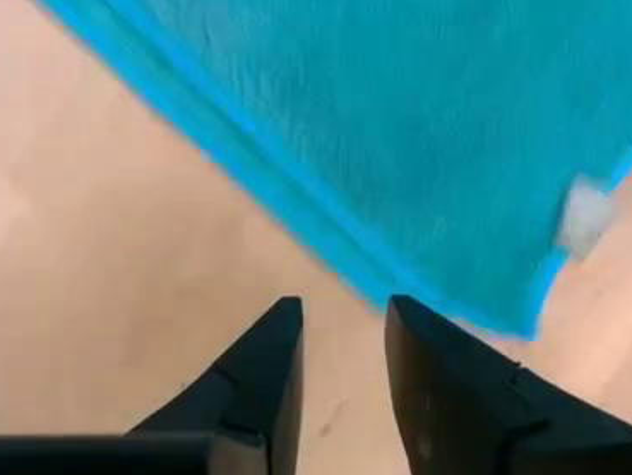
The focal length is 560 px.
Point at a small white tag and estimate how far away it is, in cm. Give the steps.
Location: (588, 206)
Opposite edges: (568, 249), (600, 186)
Apparent size = sqrt((600 - 568)^2 + (249 - 186)^2) = 71 px
Physical size ≈ 2.6 cm
Distance from the camera = focal length * physical size / apparent size = 560 * 2.6 / 71 = 20.5 cm
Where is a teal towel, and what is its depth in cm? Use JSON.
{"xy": [413, 67], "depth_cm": 17.4}
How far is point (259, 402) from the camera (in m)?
0.065
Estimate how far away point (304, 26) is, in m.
0.163
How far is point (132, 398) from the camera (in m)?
0.154
